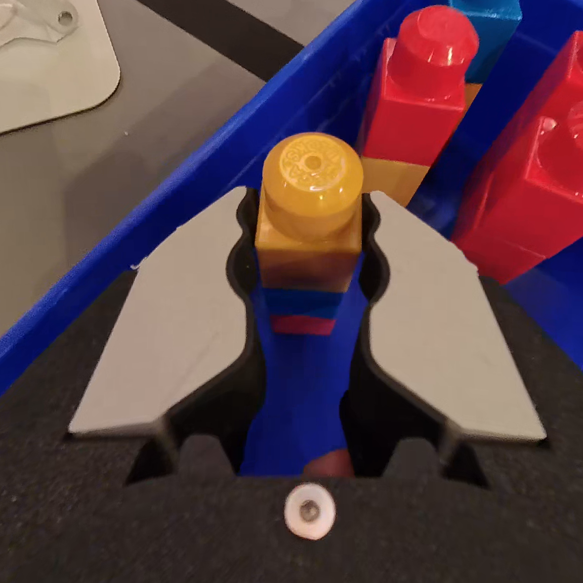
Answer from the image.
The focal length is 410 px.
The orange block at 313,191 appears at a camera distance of 3.9 inches.
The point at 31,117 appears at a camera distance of 10.4 inches.
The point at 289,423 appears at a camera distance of 8.6 inches.
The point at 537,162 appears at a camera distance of 5.2 inches.
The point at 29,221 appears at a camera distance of 9.7 inches.
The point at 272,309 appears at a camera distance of 6.8 inches.
